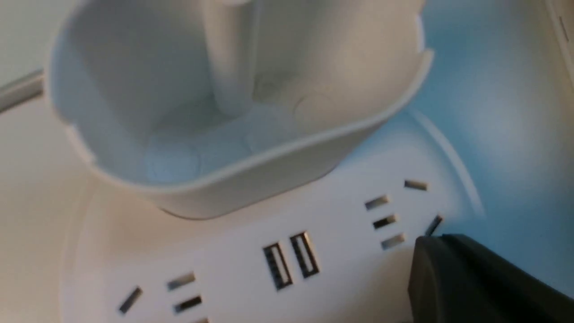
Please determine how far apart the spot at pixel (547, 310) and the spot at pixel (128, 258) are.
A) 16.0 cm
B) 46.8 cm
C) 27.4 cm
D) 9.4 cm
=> D
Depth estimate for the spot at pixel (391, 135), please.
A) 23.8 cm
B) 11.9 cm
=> B
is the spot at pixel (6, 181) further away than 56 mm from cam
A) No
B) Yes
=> B
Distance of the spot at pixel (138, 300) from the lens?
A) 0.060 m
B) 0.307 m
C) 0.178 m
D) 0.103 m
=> D
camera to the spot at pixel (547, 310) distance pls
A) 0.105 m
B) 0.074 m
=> B
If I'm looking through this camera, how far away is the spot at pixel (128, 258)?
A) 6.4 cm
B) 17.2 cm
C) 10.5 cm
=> C
